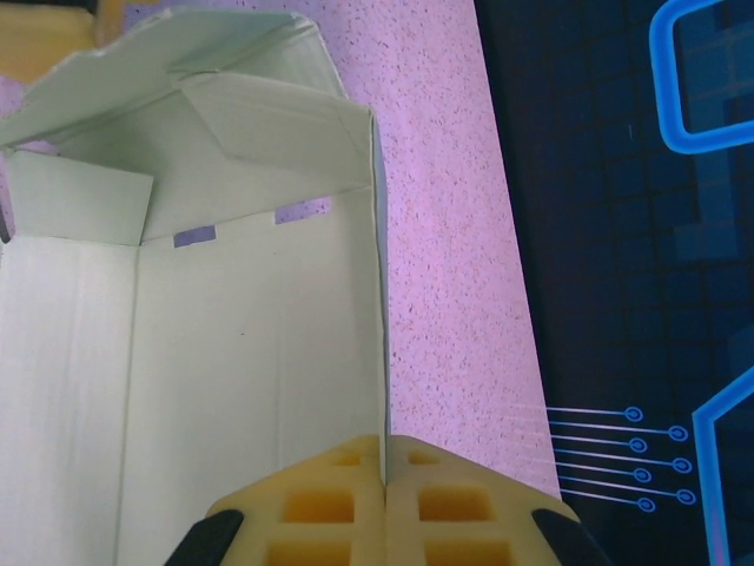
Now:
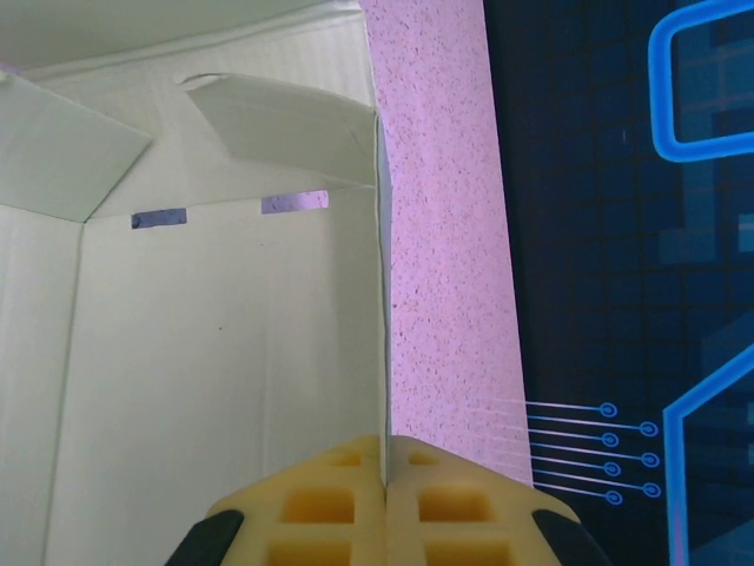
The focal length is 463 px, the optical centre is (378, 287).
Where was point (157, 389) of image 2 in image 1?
[124, 438]
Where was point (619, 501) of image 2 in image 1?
[652, 509]
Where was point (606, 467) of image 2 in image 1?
[635, 473]
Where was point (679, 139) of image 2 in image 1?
[689, 130]
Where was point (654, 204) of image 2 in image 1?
[667, 199]
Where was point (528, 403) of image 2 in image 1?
[549, 410]
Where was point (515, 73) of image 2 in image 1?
[513, 74]
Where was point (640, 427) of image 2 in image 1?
[669, 431]
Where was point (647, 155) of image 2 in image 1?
[656, 148]
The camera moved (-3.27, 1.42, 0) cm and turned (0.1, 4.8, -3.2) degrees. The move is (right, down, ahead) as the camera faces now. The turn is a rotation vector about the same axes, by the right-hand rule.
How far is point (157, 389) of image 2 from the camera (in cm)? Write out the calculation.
Same point in image 1: (124, 438)
Lens distortion: small
Without the rotation = (124, 438) rotated by (-0.1, -4.8, 3.2) degrees = (62, 431)
Parallax in x = 62 - 157 = -95 px
Pixels from centre = 62 - 378 = -316 px
Depth = (focal length · move right - pixels from centre · move ahead) / parallax = (463 · (-3.27) - (-316) · 0) / (-95) = (-1514.01 - 0) / (-95) = -1514.01 / (-95) = 15.9 cm
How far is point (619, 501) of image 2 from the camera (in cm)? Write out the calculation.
Same point in image 1: (652, 509)
Lens distortion: small
Without the rotation = (652, 509) rotated by (-0.1, -4.8, 3.2) degrees = (590, 514)
Parallax in x = 590 - 619 = -29 px
Pixels from centre = 590 - 378 = 212 px
Depth = (focal length · move right - pixels from centre · move ahead) / parallax = (463 · (-3.27) - 212 · 0) / (-29) = (-1514.01 - 0) / (-29) = -1514.01 / (-29) = 52.2 cm
